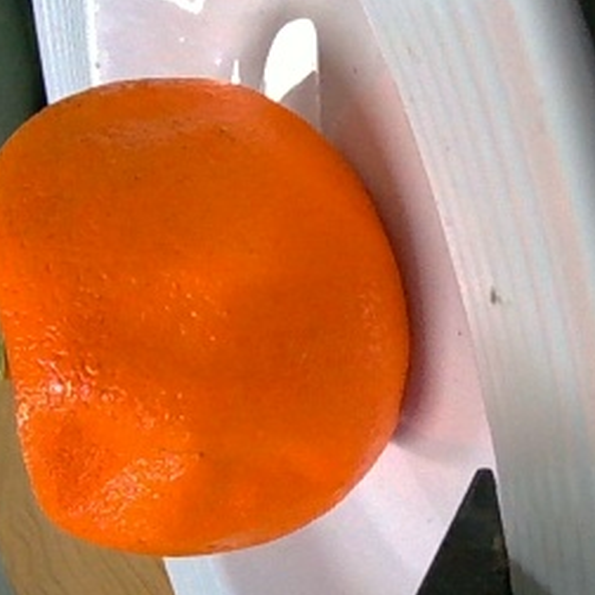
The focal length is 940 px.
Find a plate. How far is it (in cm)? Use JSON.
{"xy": [463, 133], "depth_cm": 6.9}
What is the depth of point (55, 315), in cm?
12.4
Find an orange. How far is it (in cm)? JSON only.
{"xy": [192, 310], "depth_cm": 12.5}
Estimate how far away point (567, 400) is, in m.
0.065
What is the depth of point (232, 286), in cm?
12.7
